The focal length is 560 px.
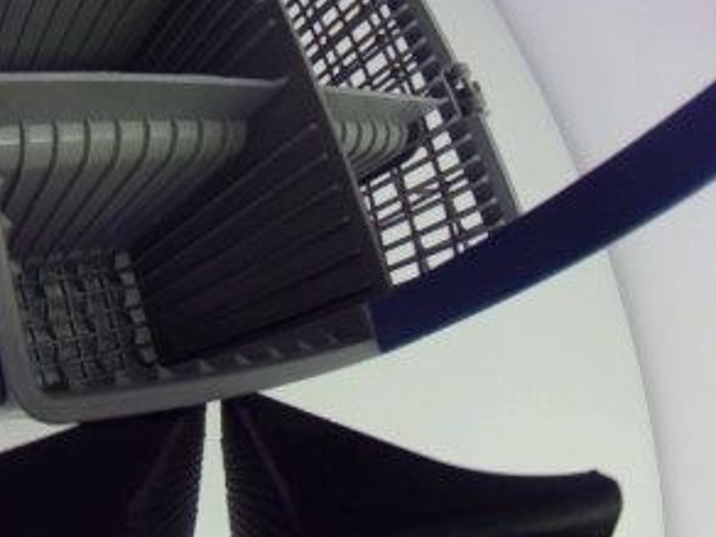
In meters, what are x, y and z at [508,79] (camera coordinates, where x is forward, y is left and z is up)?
(0.540, -0.163, 0.189)

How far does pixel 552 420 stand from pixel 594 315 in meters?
0.15

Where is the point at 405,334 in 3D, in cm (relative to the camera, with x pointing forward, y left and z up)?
(10.2, -0.9, -1.2)

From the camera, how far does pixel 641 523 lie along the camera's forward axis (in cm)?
49.5

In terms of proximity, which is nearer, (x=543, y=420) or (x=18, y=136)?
(x=18, y=136)

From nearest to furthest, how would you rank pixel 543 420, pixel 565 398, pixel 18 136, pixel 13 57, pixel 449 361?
pixel 18 136, pixel 13 57, pixel 449 361, pixel 543 420, pixel 565 398

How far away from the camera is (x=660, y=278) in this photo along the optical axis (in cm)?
56.4

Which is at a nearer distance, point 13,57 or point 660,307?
point 13,57

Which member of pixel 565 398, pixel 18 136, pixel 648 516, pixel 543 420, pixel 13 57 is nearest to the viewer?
pixel 18 136

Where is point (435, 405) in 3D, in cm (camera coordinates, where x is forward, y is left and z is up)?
(30.1, -4.5, -7.5)

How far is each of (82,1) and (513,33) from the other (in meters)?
0.60

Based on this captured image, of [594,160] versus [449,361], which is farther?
[594,160]

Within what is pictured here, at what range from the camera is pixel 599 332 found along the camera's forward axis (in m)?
0.51

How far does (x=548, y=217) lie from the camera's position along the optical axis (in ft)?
0.27

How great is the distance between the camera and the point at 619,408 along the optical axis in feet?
1.64

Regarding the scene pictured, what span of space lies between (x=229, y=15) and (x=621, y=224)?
0.12m

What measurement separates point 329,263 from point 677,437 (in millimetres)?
615

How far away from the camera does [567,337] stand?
448 millimetres

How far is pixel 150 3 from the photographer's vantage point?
0.14m

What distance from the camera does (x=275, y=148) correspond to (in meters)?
0.14

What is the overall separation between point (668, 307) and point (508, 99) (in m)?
0.29

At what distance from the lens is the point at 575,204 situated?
0.08 metres
